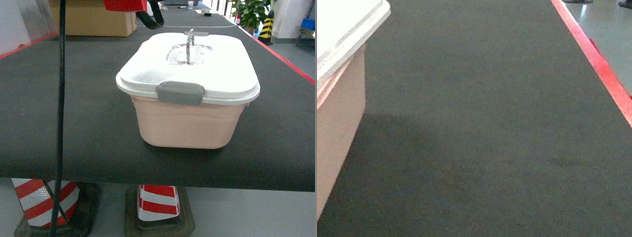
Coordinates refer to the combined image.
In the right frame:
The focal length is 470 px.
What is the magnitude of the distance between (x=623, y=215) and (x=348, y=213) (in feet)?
0.894

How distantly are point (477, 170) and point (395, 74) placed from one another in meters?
0.307

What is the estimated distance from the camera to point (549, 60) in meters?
0.862

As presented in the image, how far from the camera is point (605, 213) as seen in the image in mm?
475

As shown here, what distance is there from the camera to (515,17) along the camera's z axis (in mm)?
1098

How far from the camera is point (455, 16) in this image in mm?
1095

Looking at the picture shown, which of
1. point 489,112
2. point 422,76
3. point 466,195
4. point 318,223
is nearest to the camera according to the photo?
point 318,223

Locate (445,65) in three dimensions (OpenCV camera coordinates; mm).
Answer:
(-53, -91, 822)

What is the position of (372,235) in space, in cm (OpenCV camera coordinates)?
(-9.6, 10.9, 42.8)

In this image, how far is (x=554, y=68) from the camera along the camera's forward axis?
32.56 inches

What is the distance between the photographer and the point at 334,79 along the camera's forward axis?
0.382m

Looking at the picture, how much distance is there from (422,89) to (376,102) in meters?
0.082

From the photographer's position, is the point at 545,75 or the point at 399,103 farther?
the point at 545,75

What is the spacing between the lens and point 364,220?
44.3 centimetres

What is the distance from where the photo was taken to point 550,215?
18.39 inches

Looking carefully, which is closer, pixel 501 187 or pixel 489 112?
pixel 501 187

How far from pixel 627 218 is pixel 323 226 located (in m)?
0.296

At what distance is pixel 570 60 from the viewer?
2.838 feet

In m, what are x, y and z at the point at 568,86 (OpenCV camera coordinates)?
(0.145, -0.049, 0.760)

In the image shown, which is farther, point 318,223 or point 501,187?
point 501,187

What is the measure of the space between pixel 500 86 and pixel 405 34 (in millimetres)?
302

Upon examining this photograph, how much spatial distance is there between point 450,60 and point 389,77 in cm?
13.2

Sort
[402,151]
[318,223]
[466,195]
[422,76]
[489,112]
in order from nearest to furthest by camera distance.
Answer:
[318,223], [466,195], [402,151], [489,112], [422,76]
